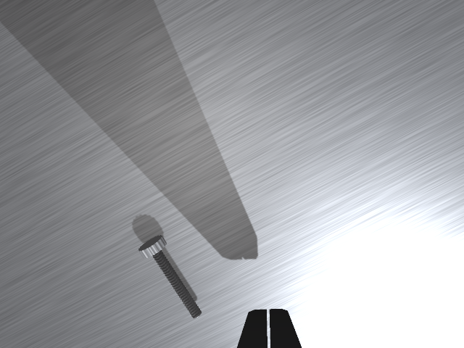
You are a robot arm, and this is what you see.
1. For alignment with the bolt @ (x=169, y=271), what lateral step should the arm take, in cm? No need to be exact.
From here, 3 cm left.
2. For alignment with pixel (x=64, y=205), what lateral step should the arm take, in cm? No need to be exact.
From here, 5 cm left.
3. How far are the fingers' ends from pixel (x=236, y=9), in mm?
77 mm from the fingertips.
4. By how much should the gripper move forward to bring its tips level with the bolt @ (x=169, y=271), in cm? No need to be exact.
Around 1 cm to go.
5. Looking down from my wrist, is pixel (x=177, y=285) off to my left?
yes
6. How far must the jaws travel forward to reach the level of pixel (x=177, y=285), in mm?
Pixel (x=177, y=285): 9 mm.
